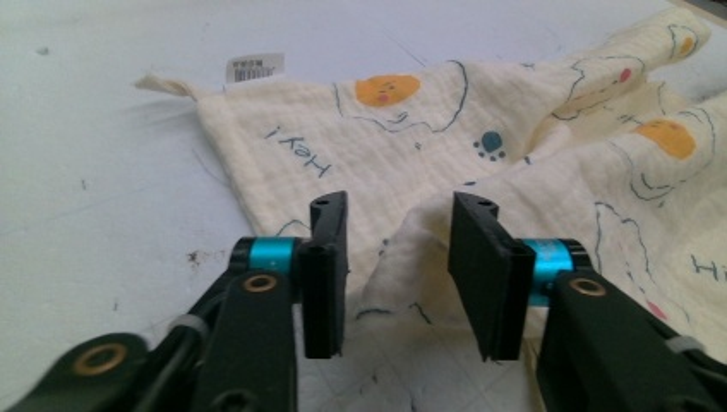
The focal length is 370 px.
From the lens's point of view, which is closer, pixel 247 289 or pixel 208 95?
pixel 247 289

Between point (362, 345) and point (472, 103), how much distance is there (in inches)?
5.17

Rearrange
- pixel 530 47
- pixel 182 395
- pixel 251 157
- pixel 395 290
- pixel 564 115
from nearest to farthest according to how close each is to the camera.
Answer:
pixel 182 395 → pixel 395 290 → pixel 251 157 → pixel 564 115 → pixel 530 47

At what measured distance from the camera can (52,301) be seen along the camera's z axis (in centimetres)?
11.9

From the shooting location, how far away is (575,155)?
0.468 feet

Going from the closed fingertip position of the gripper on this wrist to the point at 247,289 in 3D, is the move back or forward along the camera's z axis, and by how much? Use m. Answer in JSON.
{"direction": "back", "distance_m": 0.046}

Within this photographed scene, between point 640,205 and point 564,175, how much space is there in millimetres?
43

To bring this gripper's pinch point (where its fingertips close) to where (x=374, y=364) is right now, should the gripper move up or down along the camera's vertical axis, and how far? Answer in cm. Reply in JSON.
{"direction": "down", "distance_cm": 4.4}

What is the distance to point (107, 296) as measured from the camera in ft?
0.401

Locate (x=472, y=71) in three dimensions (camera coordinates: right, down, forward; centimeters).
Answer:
(5.8, -7.2, 19.9)

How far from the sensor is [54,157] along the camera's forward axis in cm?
15.4

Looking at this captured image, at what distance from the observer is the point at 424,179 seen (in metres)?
0.168

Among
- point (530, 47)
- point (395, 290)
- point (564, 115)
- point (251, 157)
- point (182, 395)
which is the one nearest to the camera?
point (182, 395)

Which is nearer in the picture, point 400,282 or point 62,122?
point 400,282

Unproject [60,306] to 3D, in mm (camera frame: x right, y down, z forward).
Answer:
(-97, 32, 118)

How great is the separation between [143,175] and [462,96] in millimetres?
154

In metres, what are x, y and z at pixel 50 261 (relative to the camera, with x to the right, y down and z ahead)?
(-0.107, 0.019, 0.127)

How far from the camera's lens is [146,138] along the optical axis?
16.7cm

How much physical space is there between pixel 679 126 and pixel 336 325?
17.7cm

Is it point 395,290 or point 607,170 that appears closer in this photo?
point 395,290

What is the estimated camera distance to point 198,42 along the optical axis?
0.219 meters

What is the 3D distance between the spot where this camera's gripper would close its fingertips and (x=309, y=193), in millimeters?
56

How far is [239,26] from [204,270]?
17.3cm

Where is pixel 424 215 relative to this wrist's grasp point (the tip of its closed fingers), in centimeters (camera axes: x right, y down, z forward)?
(0.9, -0.5, 0.2)

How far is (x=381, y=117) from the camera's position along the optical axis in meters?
0.190

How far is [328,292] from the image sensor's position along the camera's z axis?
7.4 cm
